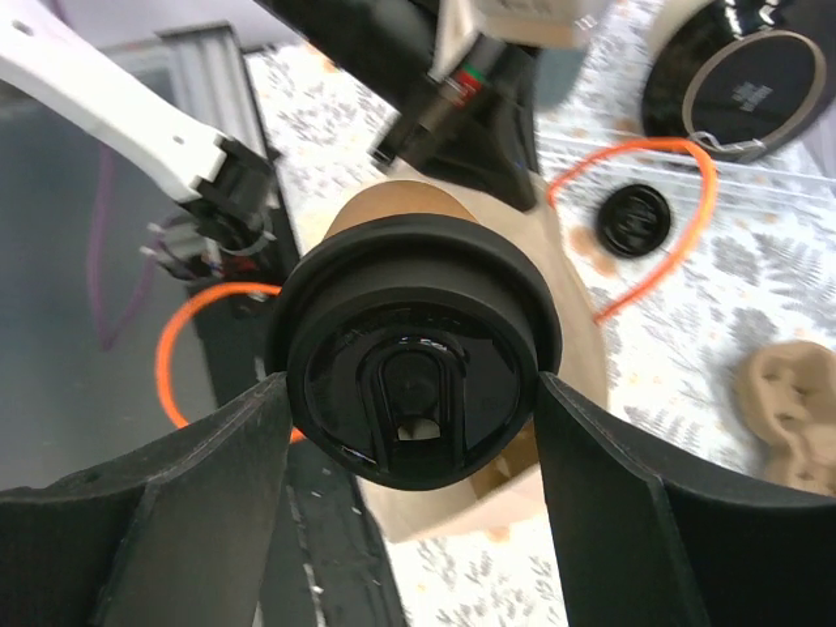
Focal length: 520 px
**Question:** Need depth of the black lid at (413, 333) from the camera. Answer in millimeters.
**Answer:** 134 millimeters.

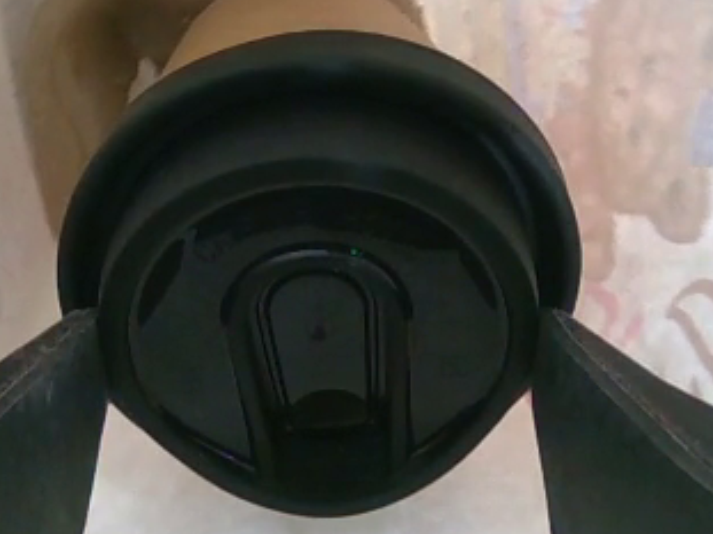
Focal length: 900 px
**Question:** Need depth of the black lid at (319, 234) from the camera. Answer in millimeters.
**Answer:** 133 millimeters.

